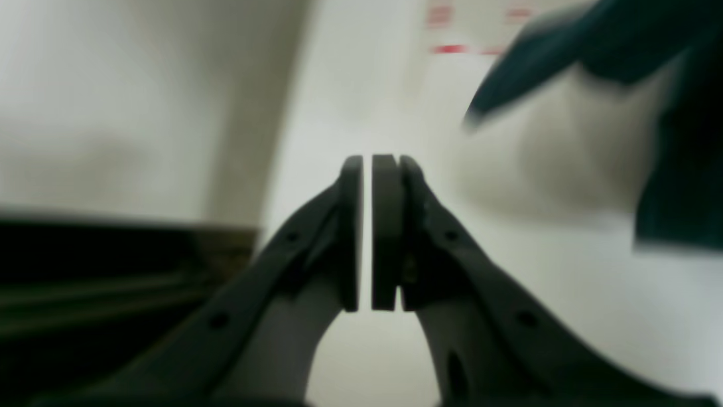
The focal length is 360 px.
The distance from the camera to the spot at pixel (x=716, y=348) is 10in.
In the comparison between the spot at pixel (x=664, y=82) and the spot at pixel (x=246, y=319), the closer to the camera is the spot at pixel (x=246, y=319).
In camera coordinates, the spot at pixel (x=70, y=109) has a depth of 16in.
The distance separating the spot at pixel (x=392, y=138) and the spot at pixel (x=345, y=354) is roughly 9in.
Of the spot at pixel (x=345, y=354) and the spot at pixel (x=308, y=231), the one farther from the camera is the spot at pixel (x=345, y=354).
